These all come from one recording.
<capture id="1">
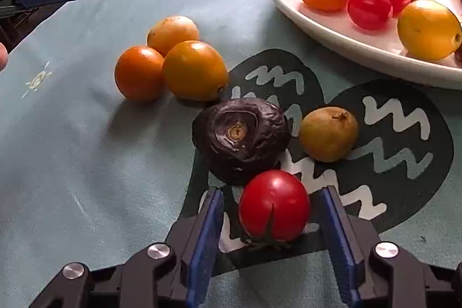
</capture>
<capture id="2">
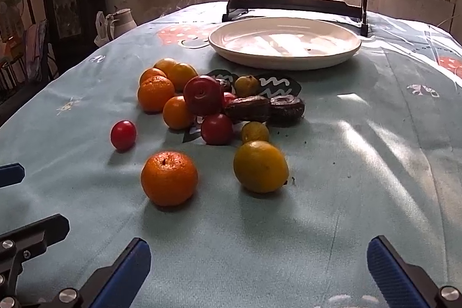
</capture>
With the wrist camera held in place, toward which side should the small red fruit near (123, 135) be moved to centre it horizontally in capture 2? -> Right
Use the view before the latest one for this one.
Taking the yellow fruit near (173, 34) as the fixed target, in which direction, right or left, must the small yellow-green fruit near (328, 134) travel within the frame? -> Left
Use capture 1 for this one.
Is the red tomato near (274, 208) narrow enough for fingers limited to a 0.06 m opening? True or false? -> True
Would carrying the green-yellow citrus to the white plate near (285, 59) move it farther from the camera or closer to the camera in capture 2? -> Farther
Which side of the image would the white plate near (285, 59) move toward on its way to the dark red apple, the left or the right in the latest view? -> Left
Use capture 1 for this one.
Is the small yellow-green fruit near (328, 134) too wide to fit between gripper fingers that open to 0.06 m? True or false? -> False
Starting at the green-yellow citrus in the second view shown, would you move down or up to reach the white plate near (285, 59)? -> Up
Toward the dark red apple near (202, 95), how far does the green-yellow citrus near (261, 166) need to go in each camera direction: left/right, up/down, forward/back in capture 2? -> Left by 0.053 m, then up by 0.064 m, then forward by 0.045 m
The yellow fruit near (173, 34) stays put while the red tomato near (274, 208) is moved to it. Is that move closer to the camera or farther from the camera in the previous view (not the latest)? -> Farther
